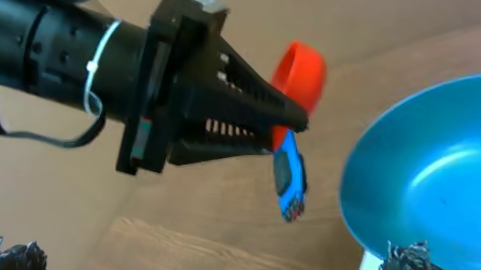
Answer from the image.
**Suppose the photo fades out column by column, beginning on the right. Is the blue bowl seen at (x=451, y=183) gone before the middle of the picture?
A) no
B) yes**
B

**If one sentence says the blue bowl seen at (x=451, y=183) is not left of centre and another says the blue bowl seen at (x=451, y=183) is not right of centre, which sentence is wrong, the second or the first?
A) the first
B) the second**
B

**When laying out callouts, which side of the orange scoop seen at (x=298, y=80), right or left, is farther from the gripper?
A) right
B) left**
A

